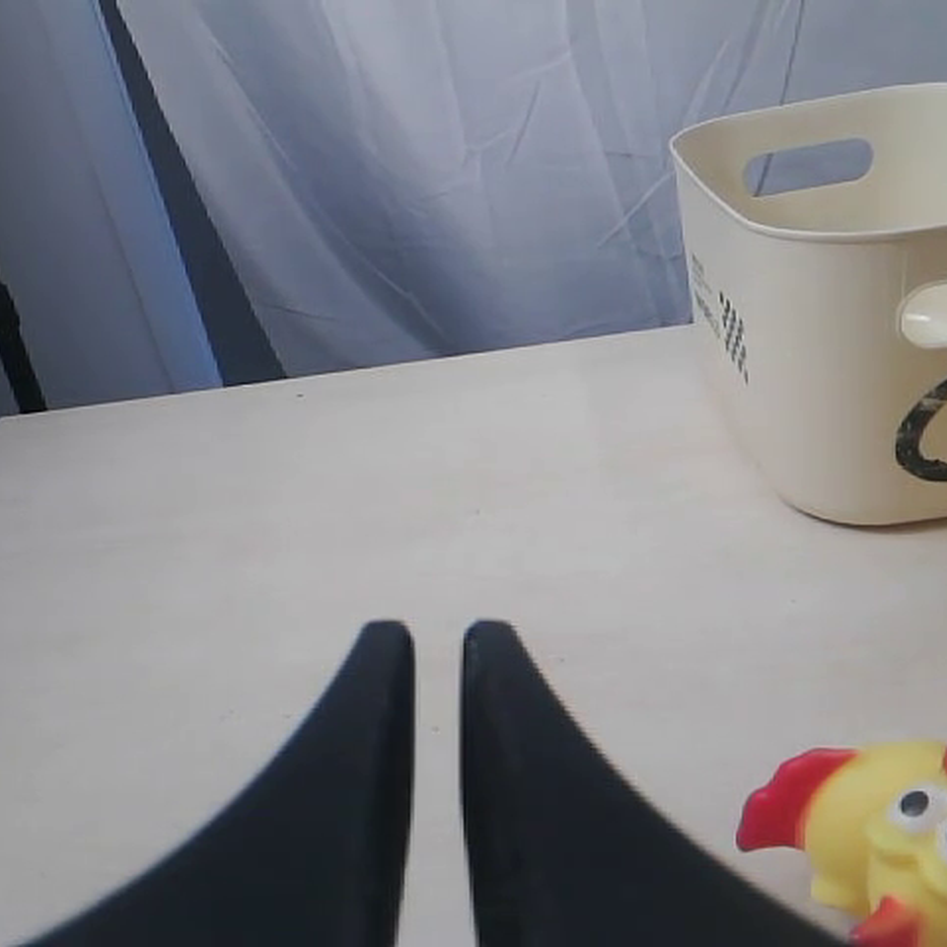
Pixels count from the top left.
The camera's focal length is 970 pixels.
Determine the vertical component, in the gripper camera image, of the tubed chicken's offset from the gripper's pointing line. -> Around 100mm down, I think.
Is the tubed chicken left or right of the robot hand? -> right
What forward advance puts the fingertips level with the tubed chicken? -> 82mm.
